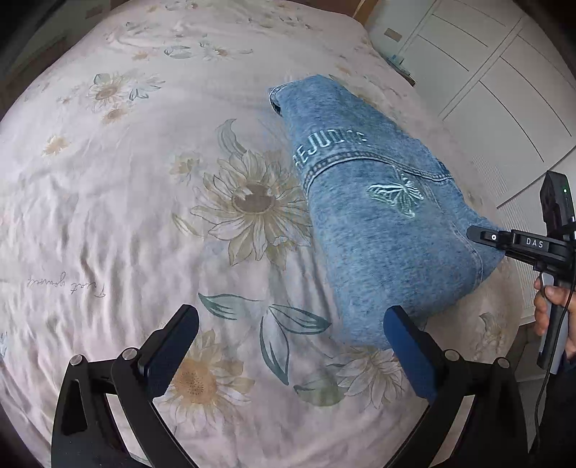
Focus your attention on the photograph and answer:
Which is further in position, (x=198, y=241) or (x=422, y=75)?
(x=422, y=75)

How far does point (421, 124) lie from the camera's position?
0.534 metres

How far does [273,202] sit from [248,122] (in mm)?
149

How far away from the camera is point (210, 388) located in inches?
6.30

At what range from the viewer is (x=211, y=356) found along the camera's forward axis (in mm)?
172

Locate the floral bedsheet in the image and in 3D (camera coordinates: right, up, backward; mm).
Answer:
(143, 179), at (-168, 72, -208)

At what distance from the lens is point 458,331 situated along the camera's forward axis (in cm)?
28.6

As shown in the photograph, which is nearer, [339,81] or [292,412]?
[292,412]

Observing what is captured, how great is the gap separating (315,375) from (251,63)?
1.915ft

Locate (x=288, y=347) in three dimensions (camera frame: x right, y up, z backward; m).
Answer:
(-0.001, -0.100, -0.196)

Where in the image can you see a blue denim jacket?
(374, 201)

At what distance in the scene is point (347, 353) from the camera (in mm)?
213

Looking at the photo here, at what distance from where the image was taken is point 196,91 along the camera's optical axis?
29.5cm

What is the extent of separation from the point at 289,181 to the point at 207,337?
0.196m

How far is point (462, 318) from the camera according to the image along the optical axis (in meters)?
0.300

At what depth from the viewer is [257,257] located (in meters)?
0.218

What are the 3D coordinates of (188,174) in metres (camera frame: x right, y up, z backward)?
(-0.116, 0.078, -0.228)

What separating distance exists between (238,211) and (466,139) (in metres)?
1.637

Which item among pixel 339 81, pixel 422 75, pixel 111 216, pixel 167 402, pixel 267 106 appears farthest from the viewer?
pixel 422 75
